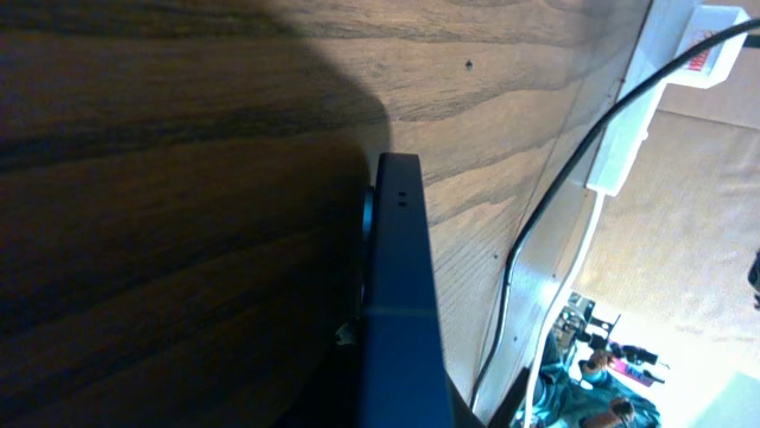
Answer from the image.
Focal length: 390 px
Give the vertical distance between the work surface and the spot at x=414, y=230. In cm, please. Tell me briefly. Its height is 1.7 centimeters.
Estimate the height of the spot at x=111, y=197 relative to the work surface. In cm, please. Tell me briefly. It's 0.0 centimeters up.
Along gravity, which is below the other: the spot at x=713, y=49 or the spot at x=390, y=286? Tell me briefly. The spot at x=390, y=286 is lower.
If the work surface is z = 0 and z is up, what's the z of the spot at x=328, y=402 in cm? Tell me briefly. Its height is 1.8 centimeters.
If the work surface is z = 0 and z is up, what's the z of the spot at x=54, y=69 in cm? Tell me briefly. It's 0.0 centimeters up.
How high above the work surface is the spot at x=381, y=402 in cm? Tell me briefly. Its height is 3.1 centimeters.
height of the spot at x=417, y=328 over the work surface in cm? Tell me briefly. It's 2.8 centimeters up.
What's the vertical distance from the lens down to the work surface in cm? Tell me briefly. It's 4.5 centimeters up.
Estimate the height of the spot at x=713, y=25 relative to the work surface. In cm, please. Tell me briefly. It's 4.1 centimeters up.
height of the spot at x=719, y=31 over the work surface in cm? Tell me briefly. Its height is 4.5 centimeters.
